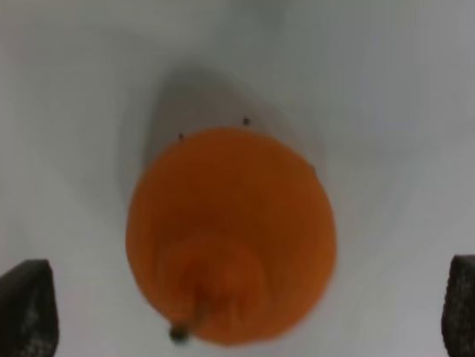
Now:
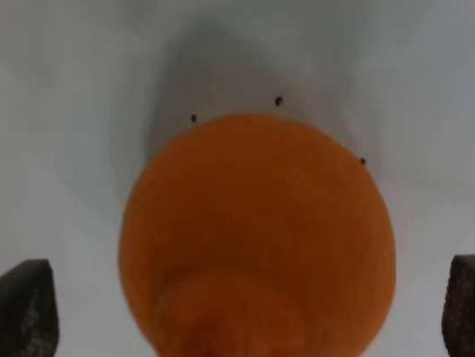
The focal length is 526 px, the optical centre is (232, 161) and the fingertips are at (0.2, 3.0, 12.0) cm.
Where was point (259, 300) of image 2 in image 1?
[233, 253]
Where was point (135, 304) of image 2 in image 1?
[139, 269]
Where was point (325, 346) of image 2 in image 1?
[281, 289]
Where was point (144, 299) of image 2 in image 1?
[148, 260]
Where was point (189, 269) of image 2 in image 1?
[182, 233]
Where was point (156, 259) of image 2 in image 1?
[156, 230]
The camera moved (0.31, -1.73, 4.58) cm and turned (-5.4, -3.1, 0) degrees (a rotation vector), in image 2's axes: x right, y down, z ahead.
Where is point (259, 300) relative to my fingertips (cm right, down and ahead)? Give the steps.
Same point in image 1: (233, 253)
Lens distortion: small
Corrected for the turn = (233, 253) rotated by (5.4, 3.1, 0) degrees = (261, 203)
Shift in y = 203 - 300 = -97 px
Pixels from centre = 203 - 161 = 42 px
Depth = (focal length * move down - pixels from centre * move ahead) / shift = (526 * (-1.73) - 42 * 4.58) / (-97) = (-909.98 - 192.36) / (-97) = -1102.34 / (-97) = 11.4 cm
Right of the camera = (x - centre x) * depth / focal length = (259 - 232) * 11.4 / 526 = 0.6 cm
Down from the camera = (y - centre y) * depth / focal length = (300 - 161) * 11.4 / 526 = 3.0 cm
Offset = (right, down, depth) - fingertips = (0.6, 3.0, 11.4) - (0.2, 3.0, 12.0) = (0.4, 0.0, -0.6) cm
Would closing now pinch that exact spot? yes
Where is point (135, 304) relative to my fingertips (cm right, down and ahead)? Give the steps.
Same point in image 1: (139, 269)
Lens distortion: small
Corrected for the turn = (139, 269) rotated by (5.4, 3.1, 0) degrees = (169, 218)
Shift in y = 218 - 304 = -86 px
Pixels from centre = 218 - 161 = 57 px
Depth = (focal length * move down - pixels from centre * move ahead) / shift = (526 * (-1.73) - 57 * 4.58) / (-86) = (-909.98 - 261.06) / (-86) = -1171.04 / (-86) = 13.6 cm
Right of the camera = (x - centre x) * depth / focal length = (135 - 232) * 13.6 / 526 = -2.5 cm
Down from the camera = (y - centre y) * depth / focal length = (304 - 161) * 13.6 / 526 = 3.7 cm
Offset = (right, down, depth) - fingertips = (-2.5, 3.7, 13.6) - (0.2, 3.0, 12.0) = (-2.7, 0.7, 1.6) cm
Would closing now pinch that exact spot? maybe
